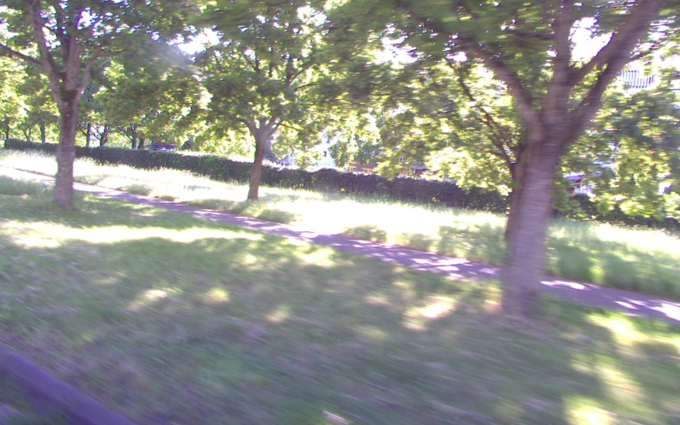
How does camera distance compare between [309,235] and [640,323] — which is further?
[309,235]

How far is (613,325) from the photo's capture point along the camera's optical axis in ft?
18.8

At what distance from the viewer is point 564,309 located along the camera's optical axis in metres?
6.34

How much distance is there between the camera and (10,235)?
7.33 meters

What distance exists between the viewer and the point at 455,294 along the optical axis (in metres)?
7.00

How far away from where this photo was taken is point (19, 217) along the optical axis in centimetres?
961

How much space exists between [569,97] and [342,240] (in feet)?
24.1

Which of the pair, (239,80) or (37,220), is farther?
(239,80)

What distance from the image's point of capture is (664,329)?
19.0 feet

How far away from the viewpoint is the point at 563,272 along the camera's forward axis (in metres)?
9.50

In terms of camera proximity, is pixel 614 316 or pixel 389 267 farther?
pixel 389 267

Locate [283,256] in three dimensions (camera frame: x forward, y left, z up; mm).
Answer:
(8386, 933, -713)

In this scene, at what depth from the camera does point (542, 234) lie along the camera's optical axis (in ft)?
18.4

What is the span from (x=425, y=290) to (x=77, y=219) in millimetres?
7233

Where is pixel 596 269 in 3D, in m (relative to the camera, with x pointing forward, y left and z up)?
(9.61, -5.27, -1.14)

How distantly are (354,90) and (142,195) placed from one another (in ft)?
42.4

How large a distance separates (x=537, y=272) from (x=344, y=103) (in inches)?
367

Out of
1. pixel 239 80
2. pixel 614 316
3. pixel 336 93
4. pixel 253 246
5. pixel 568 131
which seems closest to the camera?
pixel 568 131

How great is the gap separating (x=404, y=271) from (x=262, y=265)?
7.98 ft

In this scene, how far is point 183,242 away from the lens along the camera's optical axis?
8.64m

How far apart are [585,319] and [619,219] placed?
27831 millimetres

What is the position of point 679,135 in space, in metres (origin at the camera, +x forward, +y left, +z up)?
(10.36, -7.67, 1.68)

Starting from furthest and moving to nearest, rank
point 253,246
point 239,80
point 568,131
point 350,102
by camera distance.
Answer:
point 239,80, point 350,102, point 253,246, point 568,131
